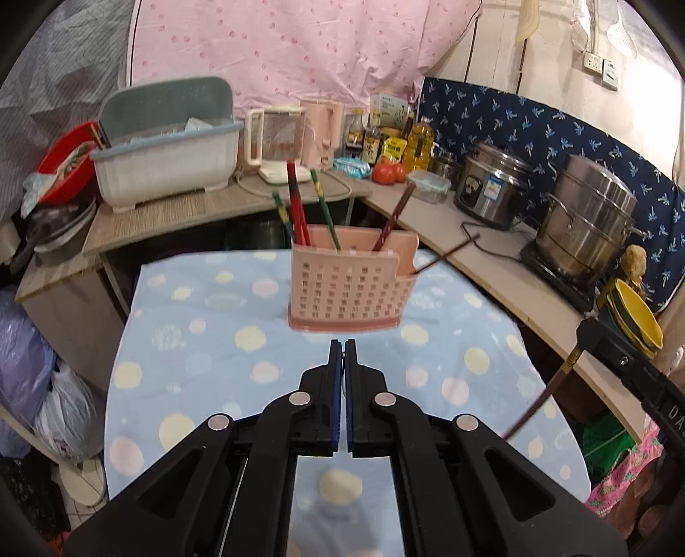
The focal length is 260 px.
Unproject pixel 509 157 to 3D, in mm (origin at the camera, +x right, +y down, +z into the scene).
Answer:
(524, -380, 647)

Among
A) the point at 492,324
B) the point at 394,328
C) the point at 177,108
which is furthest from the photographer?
the point at 177,108

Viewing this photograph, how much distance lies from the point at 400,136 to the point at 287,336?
104.5cm

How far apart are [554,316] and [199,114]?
1.095 m

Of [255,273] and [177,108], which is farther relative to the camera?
[177,108]

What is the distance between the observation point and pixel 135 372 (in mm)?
266

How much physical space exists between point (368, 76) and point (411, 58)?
23.5cm

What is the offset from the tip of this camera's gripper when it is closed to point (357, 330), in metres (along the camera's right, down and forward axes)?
(0.023, 0.047, 0.279)

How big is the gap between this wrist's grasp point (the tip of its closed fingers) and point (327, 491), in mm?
213

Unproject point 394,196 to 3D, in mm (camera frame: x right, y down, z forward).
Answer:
(169, -269, 831)

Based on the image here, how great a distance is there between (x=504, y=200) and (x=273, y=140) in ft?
2.452

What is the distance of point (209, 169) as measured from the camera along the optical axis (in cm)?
55.3

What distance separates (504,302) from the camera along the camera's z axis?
500 millimetres

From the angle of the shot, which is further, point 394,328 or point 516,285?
point 516,285

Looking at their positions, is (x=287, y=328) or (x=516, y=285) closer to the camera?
(x=287, y=328)

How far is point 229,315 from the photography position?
388 millimetres

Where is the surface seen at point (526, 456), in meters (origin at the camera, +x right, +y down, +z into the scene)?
(0.269, 0.260, 0.248)

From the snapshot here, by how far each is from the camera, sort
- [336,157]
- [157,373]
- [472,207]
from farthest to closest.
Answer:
[336,157], [472,207], [157,373]

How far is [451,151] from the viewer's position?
43.48 inches

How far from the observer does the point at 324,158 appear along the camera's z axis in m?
0.822

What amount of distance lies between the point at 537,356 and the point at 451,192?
74.3 cm

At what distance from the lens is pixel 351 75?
0.853m

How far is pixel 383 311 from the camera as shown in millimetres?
403

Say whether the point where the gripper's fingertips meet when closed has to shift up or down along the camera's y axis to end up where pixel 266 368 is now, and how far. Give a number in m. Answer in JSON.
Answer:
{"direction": "down", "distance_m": 0.086}

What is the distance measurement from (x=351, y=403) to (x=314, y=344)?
0.305m

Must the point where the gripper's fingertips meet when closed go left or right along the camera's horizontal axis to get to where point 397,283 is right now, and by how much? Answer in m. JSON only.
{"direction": "right", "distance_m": 0.078}

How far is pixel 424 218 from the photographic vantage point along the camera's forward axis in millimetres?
726
